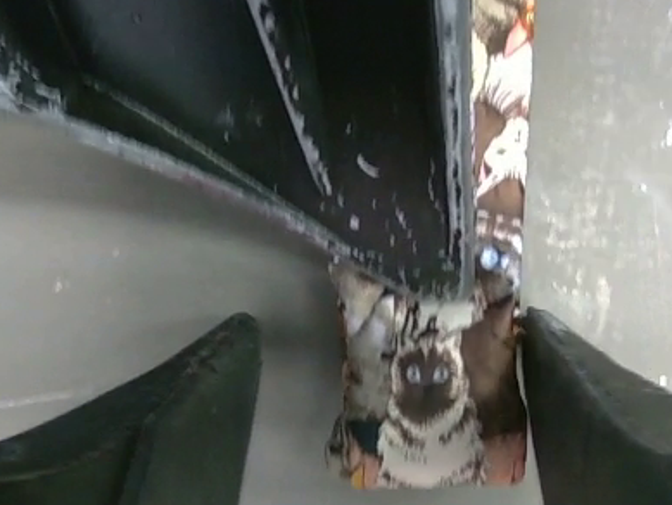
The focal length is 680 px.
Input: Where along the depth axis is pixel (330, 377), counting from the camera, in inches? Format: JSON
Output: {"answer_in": 6}
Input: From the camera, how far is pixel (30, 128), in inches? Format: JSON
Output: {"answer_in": 6}
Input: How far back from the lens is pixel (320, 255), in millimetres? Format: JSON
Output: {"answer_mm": 150}
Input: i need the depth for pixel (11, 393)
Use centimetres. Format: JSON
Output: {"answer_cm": 16}
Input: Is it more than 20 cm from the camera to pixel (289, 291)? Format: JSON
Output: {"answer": false}
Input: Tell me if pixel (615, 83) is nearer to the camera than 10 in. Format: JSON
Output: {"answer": true}
